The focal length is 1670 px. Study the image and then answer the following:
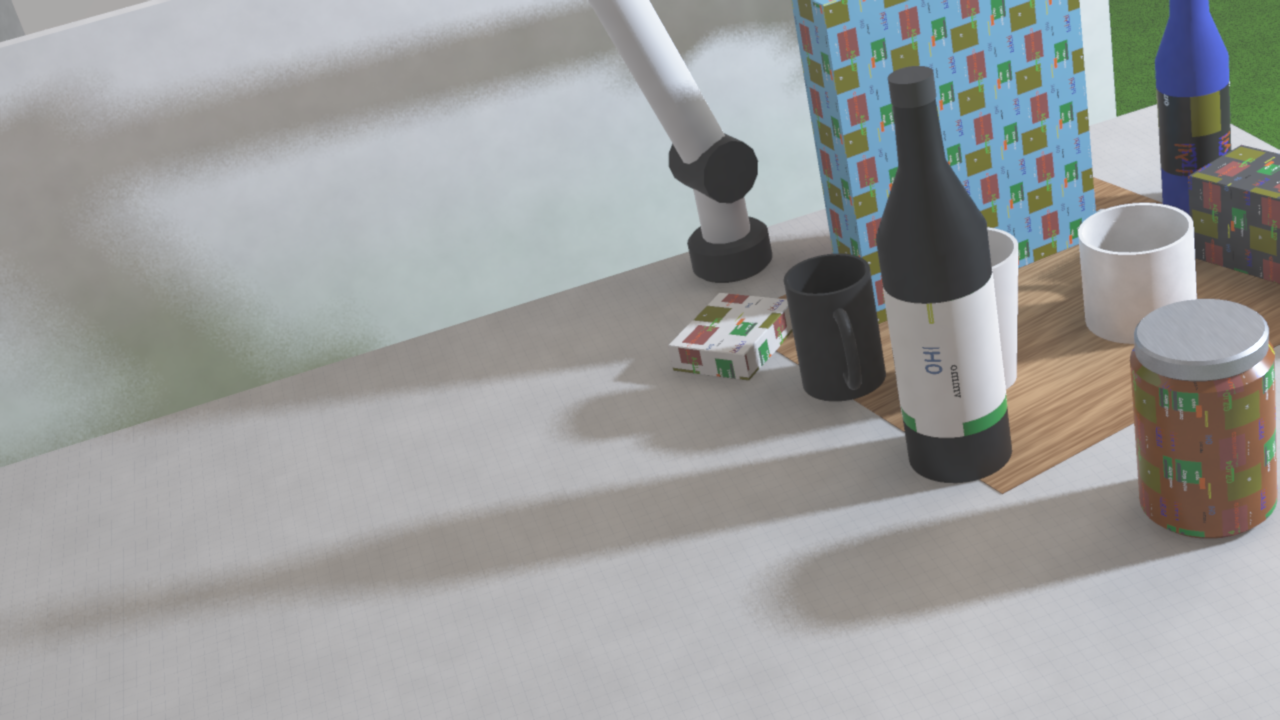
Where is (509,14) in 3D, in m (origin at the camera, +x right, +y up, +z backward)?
(-0.128, 0.339, -1.638)

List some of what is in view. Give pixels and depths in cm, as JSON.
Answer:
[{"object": "mug", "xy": [1136, 274], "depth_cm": 128.7}, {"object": "bottle", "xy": [940, 300], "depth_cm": 113.3}]

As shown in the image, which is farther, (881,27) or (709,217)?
(709,217)

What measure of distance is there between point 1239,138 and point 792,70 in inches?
17.68

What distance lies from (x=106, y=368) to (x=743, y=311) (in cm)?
67.5

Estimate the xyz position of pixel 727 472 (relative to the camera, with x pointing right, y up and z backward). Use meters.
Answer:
(0.067, -0.086, -1.282)

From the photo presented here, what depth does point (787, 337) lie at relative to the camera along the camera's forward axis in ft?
4.72

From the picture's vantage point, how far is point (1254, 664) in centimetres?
99.3

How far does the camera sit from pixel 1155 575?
107.9 cm

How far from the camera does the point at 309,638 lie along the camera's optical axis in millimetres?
1208

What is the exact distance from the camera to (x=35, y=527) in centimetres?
142.4

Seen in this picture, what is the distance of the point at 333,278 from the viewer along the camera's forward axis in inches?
67.25

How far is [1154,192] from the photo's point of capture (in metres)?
1.53

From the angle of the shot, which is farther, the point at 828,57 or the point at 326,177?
the point at 326,177

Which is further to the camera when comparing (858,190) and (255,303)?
(255,303)

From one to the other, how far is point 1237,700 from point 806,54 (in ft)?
2.04

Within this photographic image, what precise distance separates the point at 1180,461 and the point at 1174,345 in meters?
0.08

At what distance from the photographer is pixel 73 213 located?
1.61 metres
